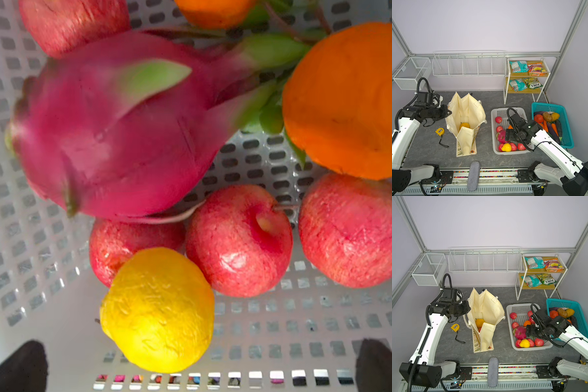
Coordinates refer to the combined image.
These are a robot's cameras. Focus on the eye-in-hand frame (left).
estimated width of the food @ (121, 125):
10.2 centimeters.
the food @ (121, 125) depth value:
14.0 centimeters.
